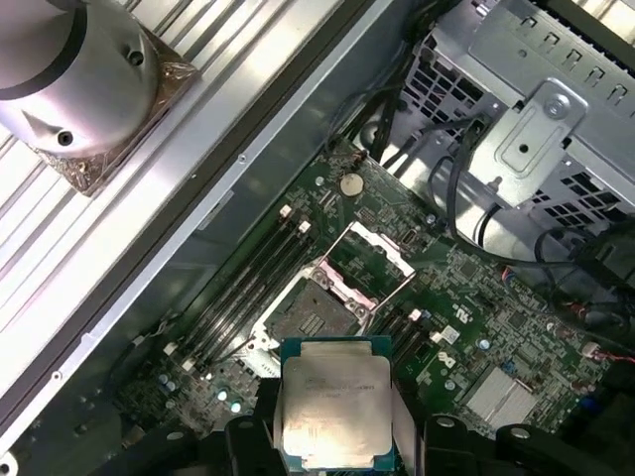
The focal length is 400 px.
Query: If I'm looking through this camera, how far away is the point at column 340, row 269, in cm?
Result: 33.6 cm
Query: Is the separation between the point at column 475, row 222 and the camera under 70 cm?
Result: yes
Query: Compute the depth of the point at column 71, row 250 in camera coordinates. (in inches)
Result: 14.4 in
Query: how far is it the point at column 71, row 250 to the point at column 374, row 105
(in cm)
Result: 31.3 cm
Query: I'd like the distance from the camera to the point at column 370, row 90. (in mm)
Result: 321 mm
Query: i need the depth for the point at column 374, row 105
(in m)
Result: 0.361 m
